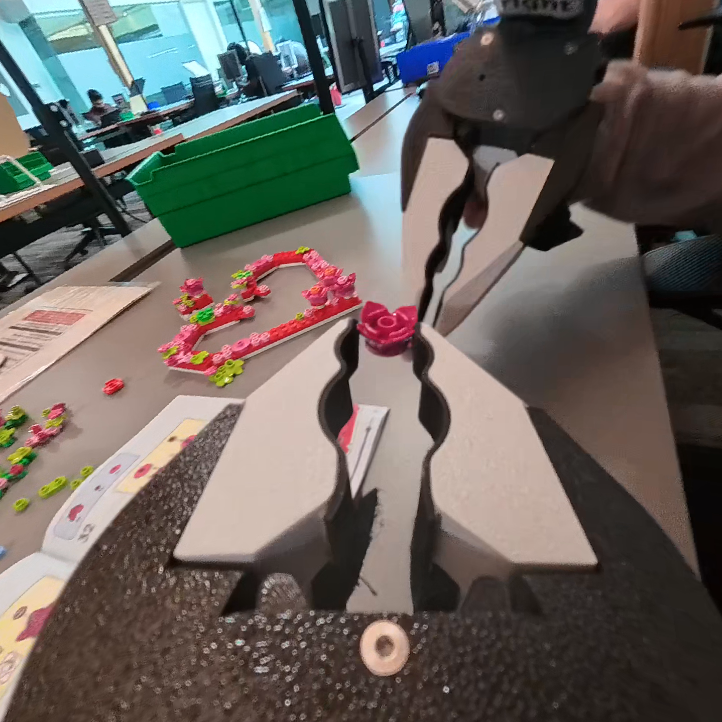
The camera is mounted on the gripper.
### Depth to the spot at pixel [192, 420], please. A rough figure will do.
That's 28cm.

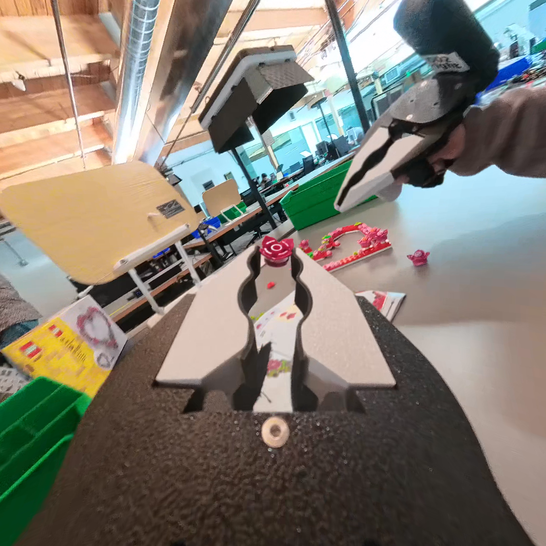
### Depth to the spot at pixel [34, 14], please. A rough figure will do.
That's 236cm.

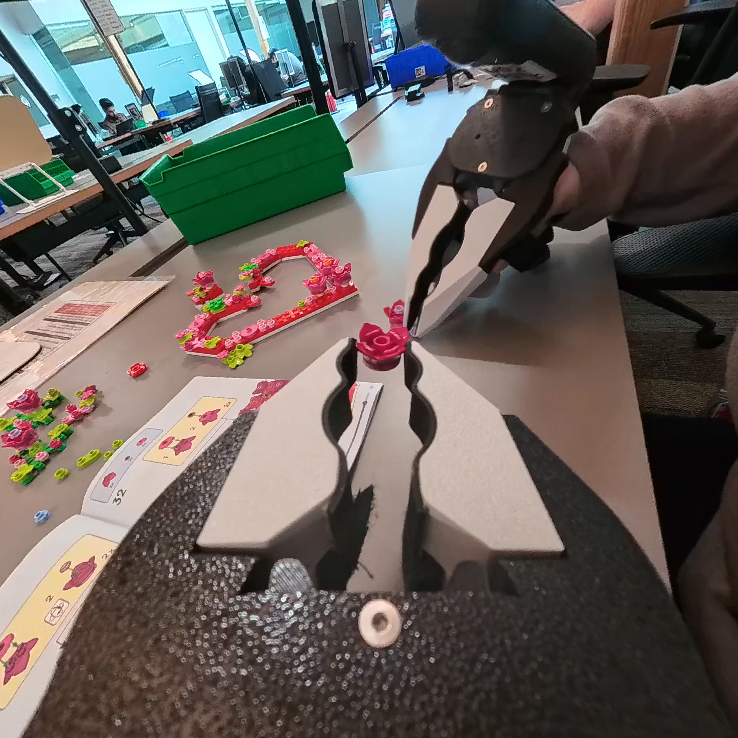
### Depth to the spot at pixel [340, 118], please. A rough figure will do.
That's 260cm.

